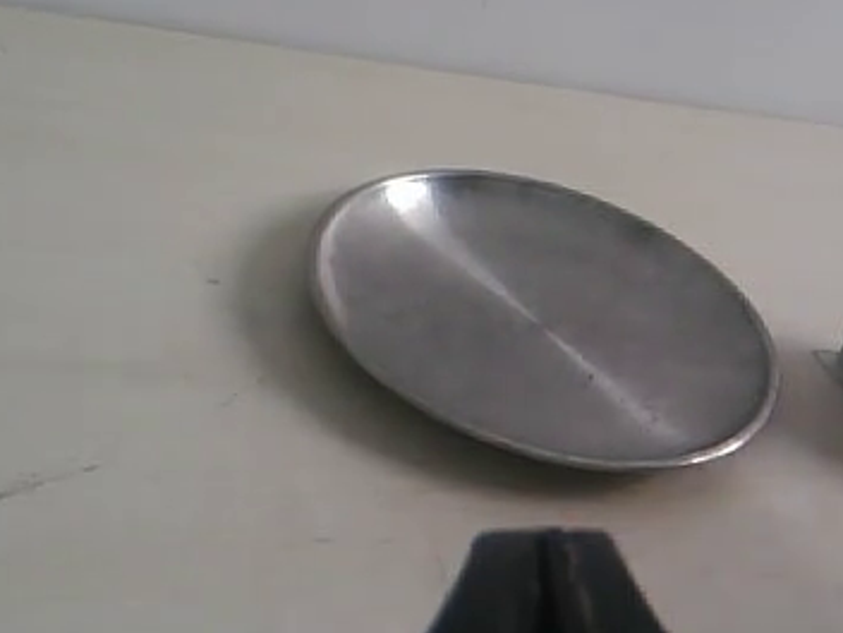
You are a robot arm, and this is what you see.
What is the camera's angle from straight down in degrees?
56
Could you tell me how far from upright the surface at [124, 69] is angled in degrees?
90
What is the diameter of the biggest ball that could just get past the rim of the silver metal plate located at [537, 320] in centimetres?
19
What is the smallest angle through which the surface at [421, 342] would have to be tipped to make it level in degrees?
8
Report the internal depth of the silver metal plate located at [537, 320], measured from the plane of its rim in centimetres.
2
